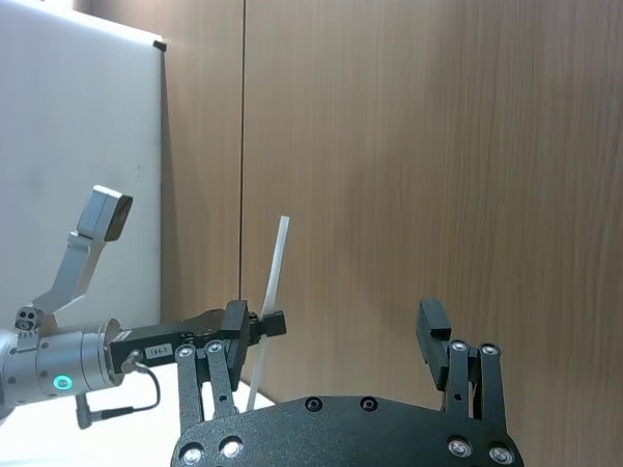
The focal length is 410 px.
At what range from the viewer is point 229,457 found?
9.9 centimetres

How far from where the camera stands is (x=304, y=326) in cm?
58.1

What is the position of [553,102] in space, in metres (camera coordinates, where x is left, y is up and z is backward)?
(-0.195, 0.106, -0.328)

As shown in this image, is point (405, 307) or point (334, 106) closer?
point (405, 307)

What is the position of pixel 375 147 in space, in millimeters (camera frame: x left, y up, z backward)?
(-73, 97, -464)

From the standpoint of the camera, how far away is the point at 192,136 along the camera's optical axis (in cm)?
81.3

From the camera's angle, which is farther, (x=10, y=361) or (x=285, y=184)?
(x=285, y=184)

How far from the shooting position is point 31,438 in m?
0.52

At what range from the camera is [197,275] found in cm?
82.4

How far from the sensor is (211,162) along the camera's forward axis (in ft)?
2.48

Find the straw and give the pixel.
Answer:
(275, 268)

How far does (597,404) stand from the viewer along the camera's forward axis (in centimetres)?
32.0

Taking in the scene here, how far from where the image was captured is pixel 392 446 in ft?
0.33

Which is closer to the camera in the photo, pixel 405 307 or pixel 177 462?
pixel 177 462

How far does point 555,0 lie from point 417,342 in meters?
0.33

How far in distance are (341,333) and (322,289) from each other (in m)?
0.06

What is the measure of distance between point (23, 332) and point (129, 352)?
0.09 metres

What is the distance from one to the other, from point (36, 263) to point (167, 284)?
0.27 m
